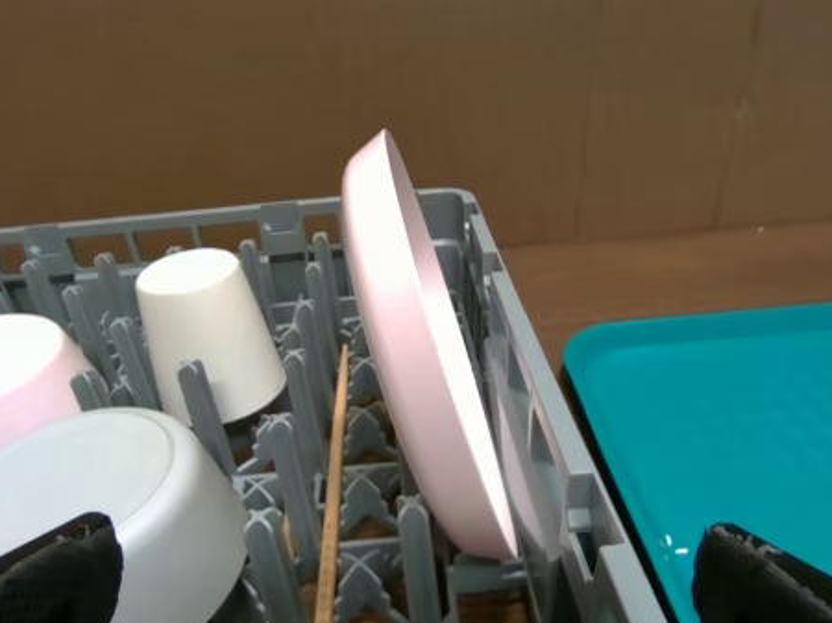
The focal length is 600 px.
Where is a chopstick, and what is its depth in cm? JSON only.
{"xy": [328, 561], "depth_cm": 26.3}
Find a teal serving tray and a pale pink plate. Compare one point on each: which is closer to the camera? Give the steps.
Teal serving tray: at (797, 422), depth ≈ 35.2 cm
Pale pink plate: at (405, 311), depth ≈ 17.6 cm
Comparison: 17.6 < 35.2
Closer to the camera: pale pink plate
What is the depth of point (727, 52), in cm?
52.3
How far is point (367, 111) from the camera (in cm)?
53.6
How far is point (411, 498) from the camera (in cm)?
20.1
